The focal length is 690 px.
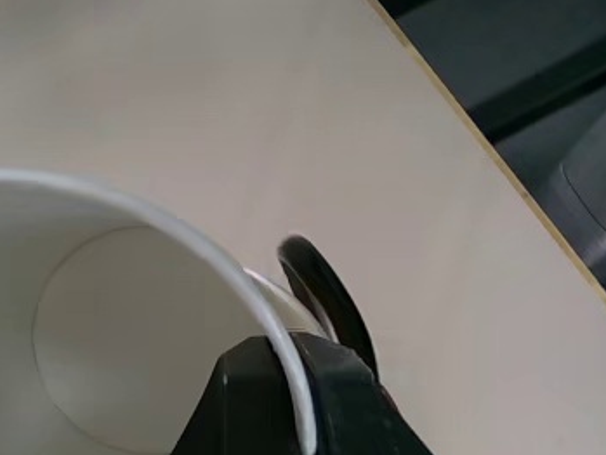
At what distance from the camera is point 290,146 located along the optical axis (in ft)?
0.982

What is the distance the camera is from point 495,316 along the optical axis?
0.259 m

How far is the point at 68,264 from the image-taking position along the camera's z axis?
144 mm

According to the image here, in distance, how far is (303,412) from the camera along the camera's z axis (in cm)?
6.8

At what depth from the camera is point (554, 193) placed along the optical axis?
20.28 inches

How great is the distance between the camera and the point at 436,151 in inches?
11.45

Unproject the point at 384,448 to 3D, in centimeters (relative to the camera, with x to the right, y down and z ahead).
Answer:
(0.8, 2.1, 6.5)

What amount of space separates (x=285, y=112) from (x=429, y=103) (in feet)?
0.198

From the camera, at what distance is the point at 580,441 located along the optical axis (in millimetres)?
237

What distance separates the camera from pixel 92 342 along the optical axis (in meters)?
0.149

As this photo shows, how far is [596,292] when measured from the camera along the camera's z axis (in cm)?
25.9

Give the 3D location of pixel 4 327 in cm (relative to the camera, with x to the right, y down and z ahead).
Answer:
(-6.3, 2.1, 13.5)

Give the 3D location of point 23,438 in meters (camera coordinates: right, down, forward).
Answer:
(-0.061, 0.046, 0.138)
